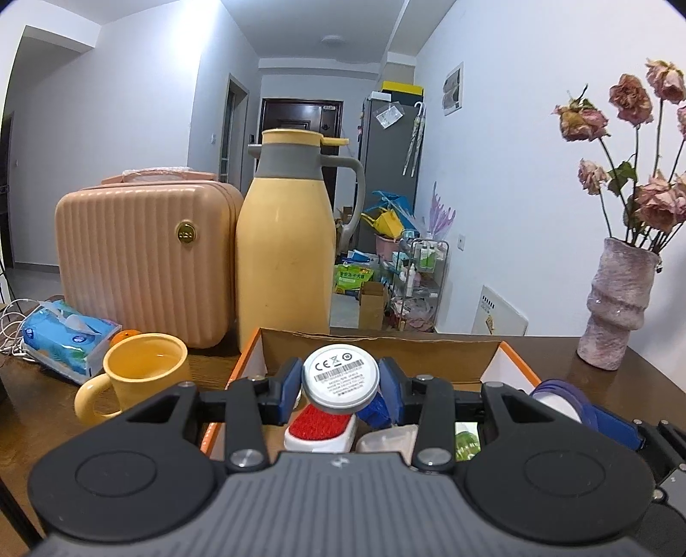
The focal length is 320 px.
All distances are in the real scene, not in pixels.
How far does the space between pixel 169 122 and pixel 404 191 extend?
2193mm

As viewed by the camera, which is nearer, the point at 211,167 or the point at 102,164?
the point at 102,164

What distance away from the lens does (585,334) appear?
49.8 centimetres

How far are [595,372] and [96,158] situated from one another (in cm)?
350.5

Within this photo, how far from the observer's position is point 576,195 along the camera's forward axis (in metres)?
0.815

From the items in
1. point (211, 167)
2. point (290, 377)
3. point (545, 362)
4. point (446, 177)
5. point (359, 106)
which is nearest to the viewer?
point (290, 377)

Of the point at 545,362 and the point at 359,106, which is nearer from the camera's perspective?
the point at 545,362

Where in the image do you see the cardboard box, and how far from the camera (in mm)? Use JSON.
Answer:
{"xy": [510, 364], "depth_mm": 362}

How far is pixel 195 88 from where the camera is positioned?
81.60 inches

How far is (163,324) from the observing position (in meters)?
0.403

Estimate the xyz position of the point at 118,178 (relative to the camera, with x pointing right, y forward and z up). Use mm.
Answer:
(-362, 405, 174)

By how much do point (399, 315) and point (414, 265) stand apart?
0.378 meters

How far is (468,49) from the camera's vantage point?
1.536m

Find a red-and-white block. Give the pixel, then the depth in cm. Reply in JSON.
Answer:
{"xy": [320, 429], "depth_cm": 24.3}

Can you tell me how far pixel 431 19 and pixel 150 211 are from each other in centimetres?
293.4

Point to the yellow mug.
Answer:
(144,377)

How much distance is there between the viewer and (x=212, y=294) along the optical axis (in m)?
0.396

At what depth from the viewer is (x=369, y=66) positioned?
12.053 feet

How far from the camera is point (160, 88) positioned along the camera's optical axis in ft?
6.616

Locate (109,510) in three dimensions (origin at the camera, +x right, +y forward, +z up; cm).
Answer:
(-4.0, 3.4, -3.9)
